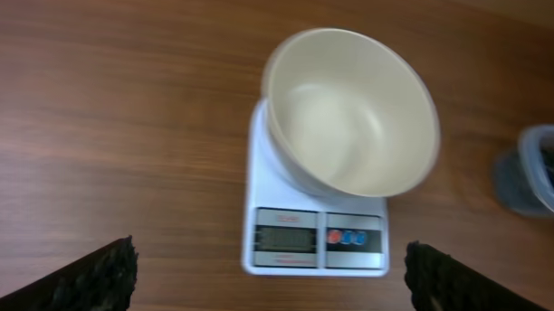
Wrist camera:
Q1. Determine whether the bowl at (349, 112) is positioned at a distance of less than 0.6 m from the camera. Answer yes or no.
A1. yes

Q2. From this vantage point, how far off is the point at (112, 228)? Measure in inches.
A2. 10.6 in

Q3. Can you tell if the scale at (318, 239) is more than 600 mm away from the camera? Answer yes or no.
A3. no

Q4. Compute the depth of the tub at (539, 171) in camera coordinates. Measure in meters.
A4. 0.335 m

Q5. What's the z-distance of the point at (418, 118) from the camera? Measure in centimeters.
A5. 28.8 cm

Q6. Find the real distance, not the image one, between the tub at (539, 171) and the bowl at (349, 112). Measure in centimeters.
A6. 23.2 cm

